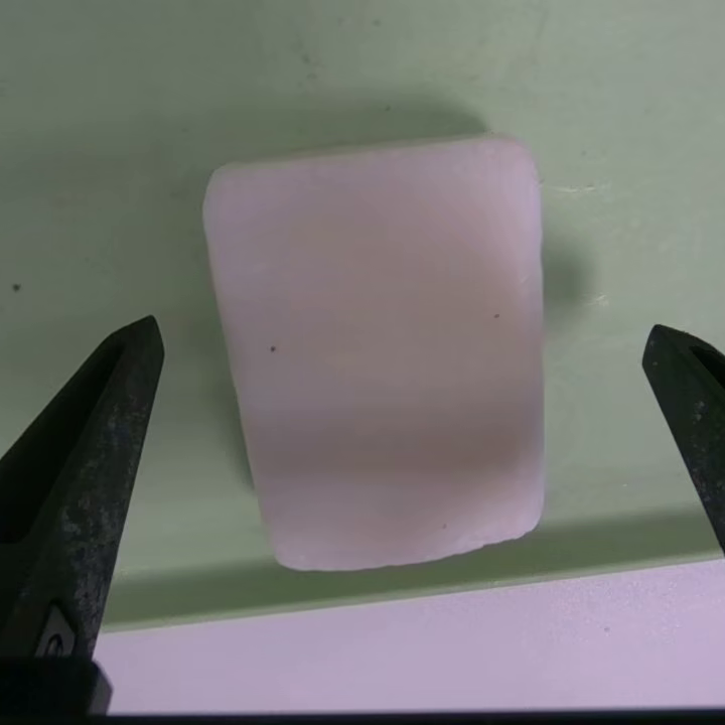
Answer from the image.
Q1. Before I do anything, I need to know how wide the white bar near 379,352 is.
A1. 58 millimeters

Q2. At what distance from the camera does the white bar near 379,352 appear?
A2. 119 millimeters

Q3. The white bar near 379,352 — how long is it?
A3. 83 millimeters

